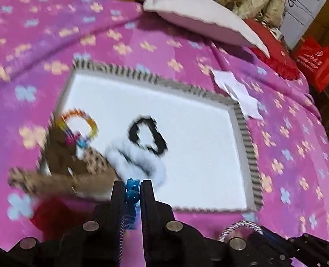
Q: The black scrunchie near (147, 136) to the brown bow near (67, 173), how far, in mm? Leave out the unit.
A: 144
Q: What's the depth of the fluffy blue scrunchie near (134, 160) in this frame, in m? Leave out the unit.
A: 0.250
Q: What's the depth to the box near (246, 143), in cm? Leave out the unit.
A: 37.0
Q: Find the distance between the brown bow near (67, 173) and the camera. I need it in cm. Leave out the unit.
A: 21.4
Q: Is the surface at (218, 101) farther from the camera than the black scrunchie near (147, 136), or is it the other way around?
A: surface at (218, 101)
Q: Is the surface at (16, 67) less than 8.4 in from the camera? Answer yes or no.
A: No
